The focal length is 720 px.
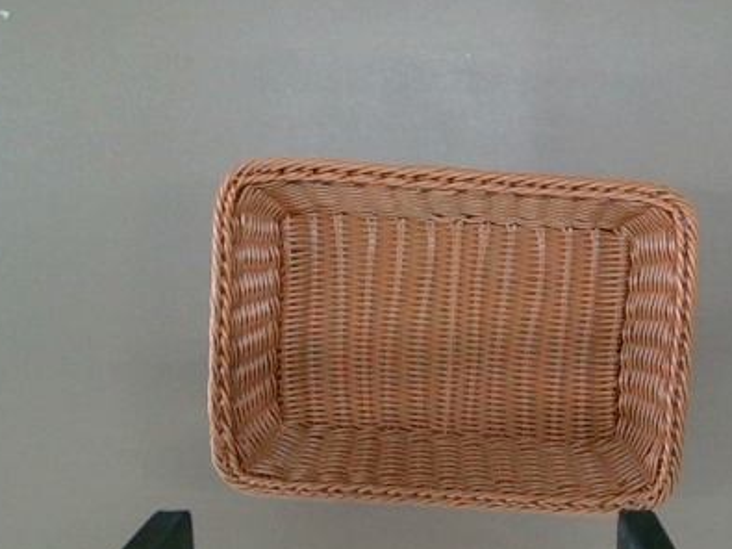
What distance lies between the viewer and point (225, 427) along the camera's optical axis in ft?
1.755

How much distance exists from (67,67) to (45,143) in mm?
62

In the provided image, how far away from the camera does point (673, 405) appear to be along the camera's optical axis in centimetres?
49.2

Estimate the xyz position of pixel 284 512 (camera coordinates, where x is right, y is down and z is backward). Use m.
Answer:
(-0.064, 0.193, -0.599)

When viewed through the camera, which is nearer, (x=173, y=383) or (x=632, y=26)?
(x=632, y=26)

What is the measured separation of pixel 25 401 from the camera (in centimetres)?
61.3

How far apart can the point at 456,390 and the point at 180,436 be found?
8.89 inches

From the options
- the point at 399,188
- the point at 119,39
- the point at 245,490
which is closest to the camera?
the point at 399,188

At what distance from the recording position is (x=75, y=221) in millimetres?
594

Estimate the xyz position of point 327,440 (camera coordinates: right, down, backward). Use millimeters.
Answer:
(-29, 130, -575)

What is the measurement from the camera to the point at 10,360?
0.611m

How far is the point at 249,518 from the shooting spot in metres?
0.603

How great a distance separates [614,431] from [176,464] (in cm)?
35.3

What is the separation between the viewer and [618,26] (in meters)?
0.532

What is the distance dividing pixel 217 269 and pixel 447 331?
0.180 m

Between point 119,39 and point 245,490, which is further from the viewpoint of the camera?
point 119,39

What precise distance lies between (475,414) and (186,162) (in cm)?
30.2

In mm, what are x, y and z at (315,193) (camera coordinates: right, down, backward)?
(-35, -59, -526)

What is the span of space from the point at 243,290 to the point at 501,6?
29.0 centimetres

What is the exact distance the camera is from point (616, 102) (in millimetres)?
538

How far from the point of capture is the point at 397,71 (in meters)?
0.554

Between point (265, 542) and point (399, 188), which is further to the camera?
point (265, 542)

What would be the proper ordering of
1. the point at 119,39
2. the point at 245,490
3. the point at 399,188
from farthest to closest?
the point at 119,39, the point at 245,490, the point at 399,188
